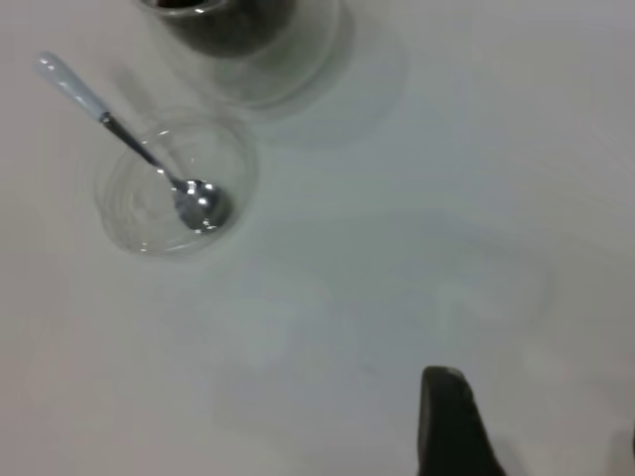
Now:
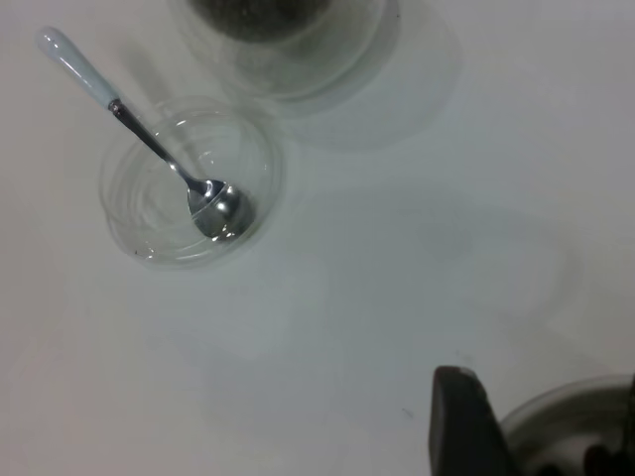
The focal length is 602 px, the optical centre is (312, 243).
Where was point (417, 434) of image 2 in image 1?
[373, 385]
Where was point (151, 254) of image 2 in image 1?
[143, 248]
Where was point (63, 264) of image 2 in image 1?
[64, 260]
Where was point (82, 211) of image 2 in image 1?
[80, 213]
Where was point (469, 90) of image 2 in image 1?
[414, 92]
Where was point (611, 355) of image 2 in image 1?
[532, 309]
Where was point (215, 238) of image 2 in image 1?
[199, 230]
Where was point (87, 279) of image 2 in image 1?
[87, 272]
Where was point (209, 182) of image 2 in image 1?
[192, 182]
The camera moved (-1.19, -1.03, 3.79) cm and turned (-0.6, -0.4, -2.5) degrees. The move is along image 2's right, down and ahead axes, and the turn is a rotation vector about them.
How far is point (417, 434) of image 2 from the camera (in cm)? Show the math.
Match in image 1: (373, 385)
Lens distortion: small
Corrected for the turn = (373, 385) rotated by (0.6, 0.4, 2.5) degrees = (371, 381)
Shift in y = 381 - 434 = -53 px
Pixels from centre = 381 - 243 = 138 px
Depth = (focal length * move down - pixels from centre * move ahead) / shift = (602 * (-1.03) - 138 * 3.79) / (-53) = (-620.06 - 523.02) / (-53) = -1143.08 / (-53) = 21.6 cm
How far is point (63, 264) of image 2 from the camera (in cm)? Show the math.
Match in image 1: (64, 260)
Lens distortion: small
Corrected for the turn = (64, 260) rotated by (0.6, 0.4, 2.5) degrees = (69, 243)
Shift in y = 243 - 264 = -21 px
Pixels from centre = 243 - 243 = 0 px
Depth = (focal length * move down - pixels from centre * move ahead) / shift = (602 * (-1.03) - 0 * 3.79) / (-21) = (-620.06 - 0) / (-21) = -620.06 / (-21) = 29.5 cm
